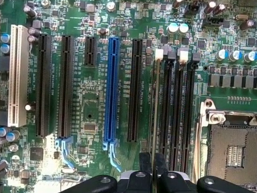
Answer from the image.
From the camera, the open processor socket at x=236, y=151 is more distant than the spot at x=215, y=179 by 9.1 centimetres.
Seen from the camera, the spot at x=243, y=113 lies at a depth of 19.3 centimetres.
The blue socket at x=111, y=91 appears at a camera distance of 18.7 centimetres.
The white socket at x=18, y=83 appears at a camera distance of 18.1 centimetres.
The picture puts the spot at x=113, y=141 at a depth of 18.8 centimetres.
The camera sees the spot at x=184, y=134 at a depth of 19.3 centimetres.
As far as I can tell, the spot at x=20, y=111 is 18.5 centimetres from the camera.
